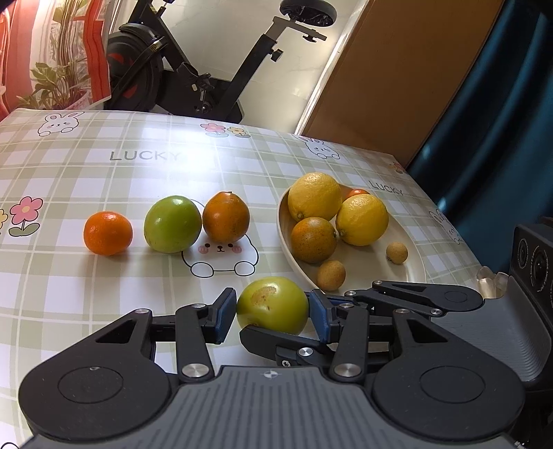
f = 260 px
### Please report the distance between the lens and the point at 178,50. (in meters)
Looks like 0.784 m.

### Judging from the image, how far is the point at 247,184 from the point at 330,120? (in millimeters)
It comes to 434 mm.

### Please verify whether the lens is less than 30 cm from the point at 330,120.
Nope

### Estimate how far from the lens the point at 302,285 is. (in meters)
The camera is 0.230 m from the point at 302,285.

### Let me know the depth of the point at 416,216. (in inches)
The camera is 16.5 in from the point at 416,216.

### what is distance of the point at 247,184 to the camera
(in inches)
The depth is 12.0 in.

